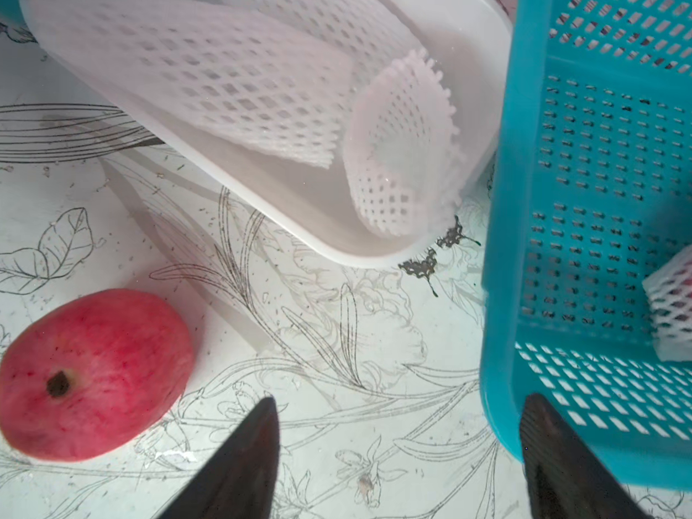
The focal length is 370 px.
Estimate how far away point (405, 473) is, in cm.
24.1
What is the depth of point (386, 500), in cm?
23.8
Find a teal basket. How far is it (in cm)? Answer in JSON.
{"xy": [691, 9], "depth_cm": 23.3}
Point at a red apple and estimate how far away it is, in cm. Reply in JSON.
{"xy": [94, 372], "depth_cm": 16.5}
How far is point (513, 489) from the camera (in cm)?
25.0
